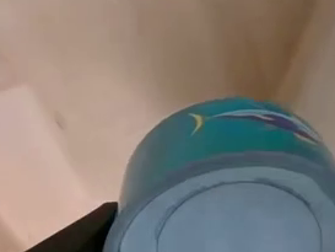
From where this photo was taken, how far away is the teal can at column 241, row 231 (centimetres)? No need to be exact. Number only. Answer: 8
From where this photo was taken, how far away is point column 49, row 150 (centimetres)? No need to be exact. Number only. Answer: 17
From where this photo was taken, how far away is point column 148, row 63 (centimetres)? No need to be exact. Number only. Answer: 16
